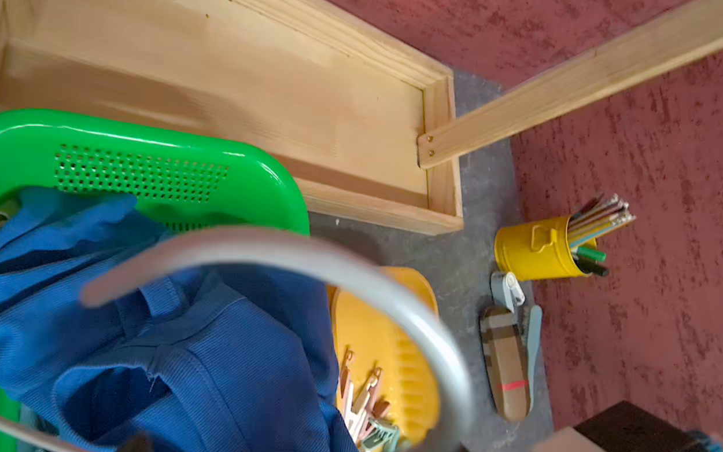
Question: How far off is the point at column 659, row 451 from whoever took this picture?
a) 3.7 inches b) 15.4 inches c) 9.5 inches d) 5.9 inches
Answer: d

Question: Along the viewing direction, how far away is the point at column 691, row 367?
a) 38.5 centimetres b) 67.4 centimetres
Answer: b

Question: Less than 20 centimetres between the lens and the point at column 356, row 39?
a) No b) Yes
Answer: a

